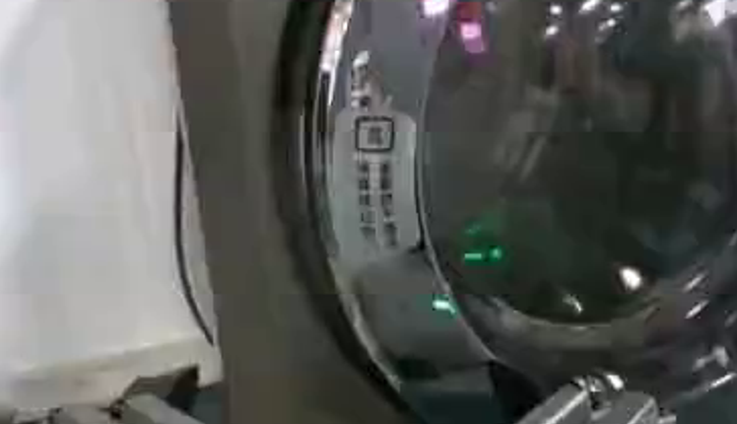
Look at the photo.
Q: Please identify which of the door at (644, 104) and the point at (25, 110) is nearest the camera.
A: The door at (644, 104) is nearer the lens.
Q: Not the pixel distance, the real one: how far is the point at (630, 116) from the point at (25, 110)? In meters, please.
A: Around 1.33 meters.
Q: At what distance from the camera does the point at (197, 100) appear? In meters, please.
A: 0.54 meters from the camera.
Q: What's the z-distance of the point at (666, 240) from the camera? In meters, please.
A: Maybe 0.61 meters.
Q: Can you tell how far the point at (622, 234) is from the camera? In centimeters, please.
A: Around 60 centimeters.
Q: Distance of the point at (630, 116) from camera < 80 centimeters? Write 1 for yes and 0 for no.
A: 1
